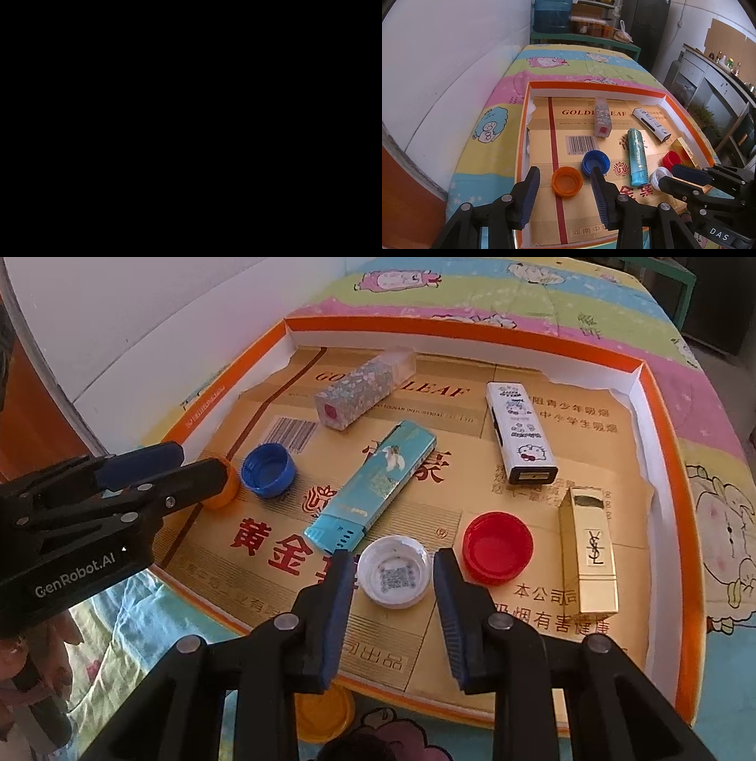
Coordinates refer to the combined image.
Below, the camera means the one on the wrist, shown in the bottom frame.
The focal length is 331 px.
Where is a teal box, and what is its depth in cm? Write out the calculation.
Position in the image: (373, 487)
Opposite edges: (355, 474), (389, 503)
Apparent span = √((389 - 355)² + (503 - 474)²) = 45 px
Actual span ≈ 2.2 cm
Distance = focal length × actual span / apparent span = 331 × 2.2 / 45 = 16.2 cm
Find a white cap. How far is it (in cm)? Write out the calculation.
Position in the image: (394, 570)
Opposite edges: (391, 609), (398, 535)
Apparent span = √((398 - 391)² + (609 - 535)²) = 74 px
Actual span ≈ 3.1 cm
Distance = focal length × actual span / apparent span = 331 × 3.1 / 74 = 13.9 cm
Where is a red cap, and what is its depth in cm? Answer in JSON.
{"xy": [498, 548], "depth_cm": 13.7}
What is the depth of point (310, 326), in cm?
26.1
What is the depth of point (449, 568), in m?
0.106
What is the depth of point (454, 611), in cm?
8.6
